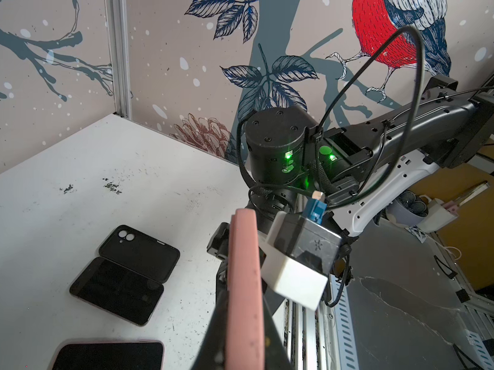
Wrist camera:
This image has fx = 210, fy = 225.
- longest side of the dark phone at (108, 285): 15 centimeters
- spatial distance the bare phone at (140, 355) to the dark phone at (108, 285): 13 centimeters
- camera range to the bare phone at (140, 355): 33 centimeters
